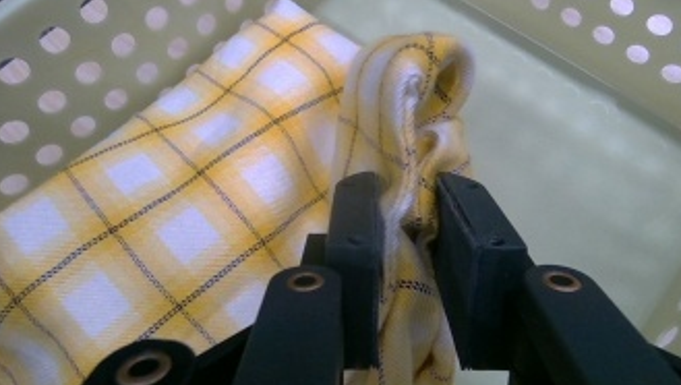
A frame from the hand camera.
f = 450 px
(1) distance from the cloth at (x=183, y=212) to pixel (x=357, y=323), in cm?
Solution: 8 centimeters
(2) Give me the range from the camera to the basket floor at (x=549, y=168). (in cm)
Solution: 18 centimeters
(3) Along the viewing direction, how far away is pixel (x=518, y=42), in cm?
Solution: 20 centimeters
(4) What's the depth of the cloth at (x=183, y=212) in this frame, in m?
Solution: 0.14 meters
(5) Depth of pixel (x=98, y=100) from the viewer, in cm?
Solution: 17 centimeters
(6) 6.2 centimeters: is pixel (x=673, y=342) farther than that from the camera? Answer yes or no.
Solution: yes
